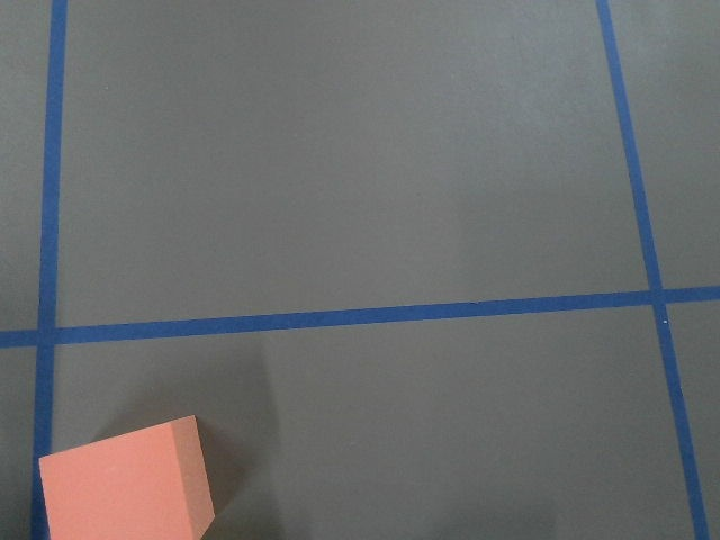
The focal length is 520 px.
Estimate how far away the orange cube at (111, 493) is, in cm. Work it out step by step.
Physical size ≈ 8.2 cm
Edge pixels: (45, 507), (207, 475)
Apparent size = √((207 - 45)² + (507 - 475)²) = 165 px
Distance = focal length × physical size / apparent size = 520 × 8.2 / 165 = 25.8 cm
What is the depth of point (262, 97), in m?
0.362
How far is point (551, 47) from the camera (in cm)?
39.8
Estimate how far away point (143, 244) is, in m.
0.333
